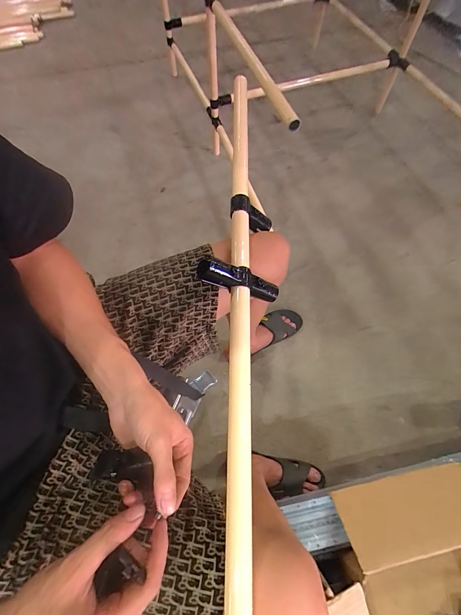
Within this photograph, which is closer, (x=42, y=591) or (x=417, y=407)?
(x=42, y=591)

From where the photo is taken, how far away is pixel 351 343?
0.953 meters

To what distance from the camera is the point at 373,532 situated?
22.30 inches

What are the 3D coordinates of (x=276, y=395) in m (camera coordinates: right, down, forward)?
(0.134, 0.259, 0.867)

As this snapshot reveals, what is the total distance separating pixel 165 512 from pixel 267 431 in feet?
1.941

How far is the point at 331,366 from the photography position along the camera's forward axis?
35.80 inches

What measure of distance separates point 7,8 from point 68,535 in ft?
8.892

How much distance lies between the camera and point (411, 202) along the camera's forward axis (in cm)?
119.1

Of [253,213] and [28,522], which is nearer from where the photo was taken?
[28,522]

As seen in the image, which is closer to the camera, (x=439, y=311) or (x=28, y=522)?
(x=28, y=522)

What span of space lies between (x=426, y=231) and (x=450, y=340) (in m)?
0.455

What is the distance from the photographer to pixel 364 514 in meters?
0.592

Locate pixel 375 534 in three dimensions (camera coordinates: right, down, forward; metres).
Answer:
(0.277, 0.433, 0.563)

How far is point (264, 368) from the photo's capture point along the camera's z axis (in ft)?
2.960

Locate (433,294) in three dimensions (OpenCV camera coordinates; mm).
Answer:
(710, -46, 1033)

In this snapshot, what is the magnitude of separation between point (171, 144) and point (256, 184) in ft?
1.696

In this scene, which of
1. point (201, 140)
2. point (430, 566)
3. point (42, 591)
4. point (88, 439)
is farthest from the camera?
point (201, 140)

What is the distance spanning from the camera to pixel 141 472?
317 millimetres

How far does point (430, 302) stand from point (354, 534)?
781mm

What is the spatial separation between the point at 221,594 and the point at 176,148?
148.9 centimetres

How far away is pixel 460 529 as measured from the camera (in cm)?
55.5

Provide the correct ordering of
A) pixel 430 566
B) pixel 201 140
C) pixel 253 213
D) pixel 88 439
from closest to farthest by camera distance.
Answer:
pixel 88 439, pixel 253 213, pixel 430 566, pixel 201 140

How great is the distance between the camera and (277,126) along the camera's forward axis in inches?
51.55
